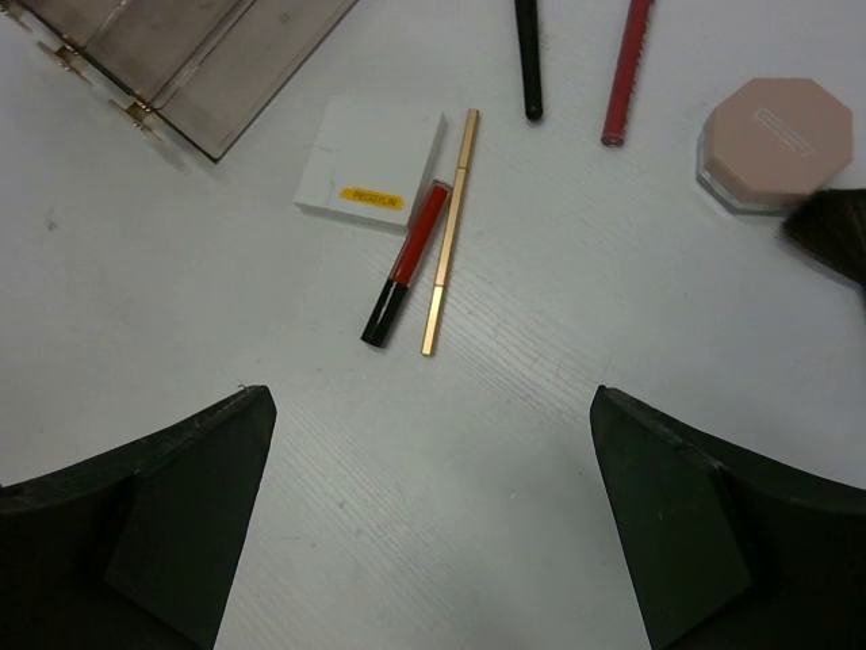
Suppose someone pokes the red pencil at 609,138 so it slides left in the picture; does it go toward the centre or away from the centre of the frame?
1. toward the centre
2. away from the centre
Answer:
1. toward the centre
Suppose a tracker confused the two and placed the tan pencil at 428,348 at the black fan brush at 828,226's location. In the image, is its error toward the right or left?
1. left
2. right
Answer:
2. right
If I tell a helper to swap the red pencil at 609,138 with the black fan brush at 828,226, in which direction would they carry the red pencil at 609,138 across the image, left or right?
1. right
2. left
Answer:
1. right
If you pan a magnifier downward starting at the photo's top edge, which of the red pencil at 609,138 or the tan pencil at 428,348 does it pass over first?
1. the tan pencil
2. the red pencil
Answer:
2. the red pencil
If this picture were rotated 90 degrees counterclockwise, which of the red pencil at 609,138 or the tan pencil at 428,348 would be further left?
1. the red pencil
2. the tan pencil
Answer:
1. the red pencil
